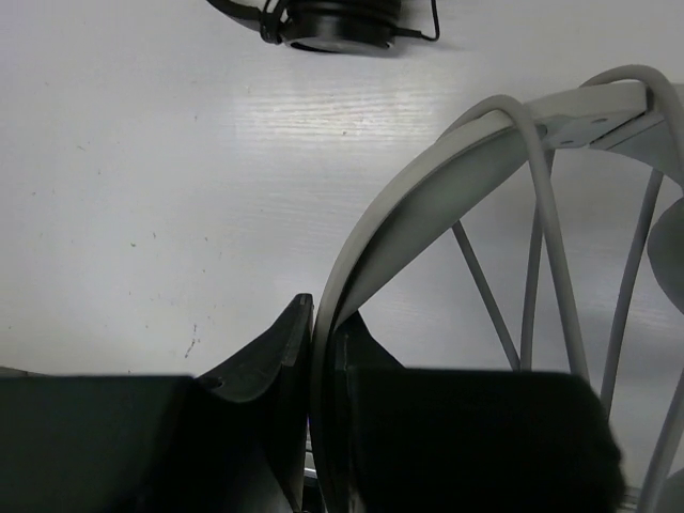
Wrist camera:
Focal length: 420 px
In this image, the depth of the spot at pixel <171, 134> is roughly 0.335 meters.
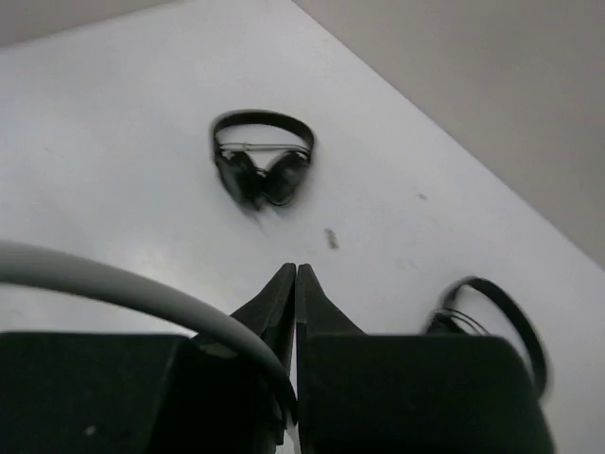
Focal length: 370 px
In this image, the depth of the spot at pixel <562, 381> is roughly 0.460 meters.
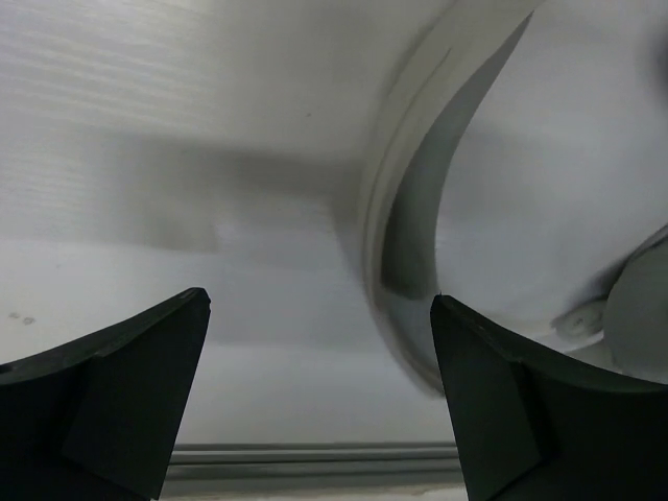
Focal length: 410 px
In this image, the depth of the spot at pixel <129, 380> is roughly 0.096 meters.
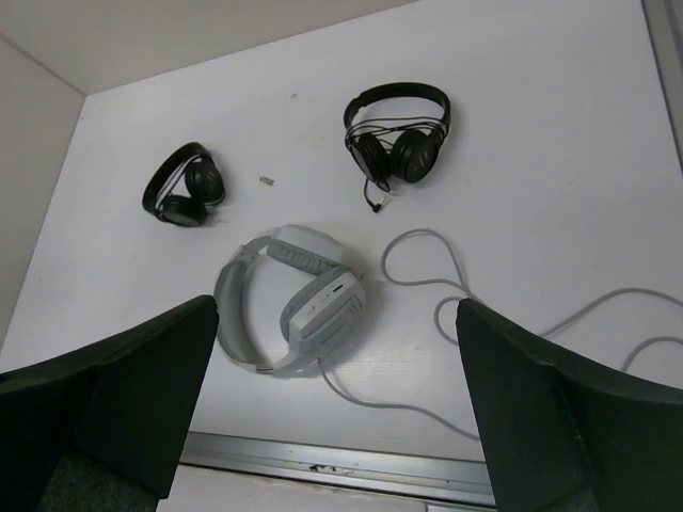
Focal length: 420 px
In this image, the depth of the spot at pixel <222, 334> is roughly 0.571 meters.
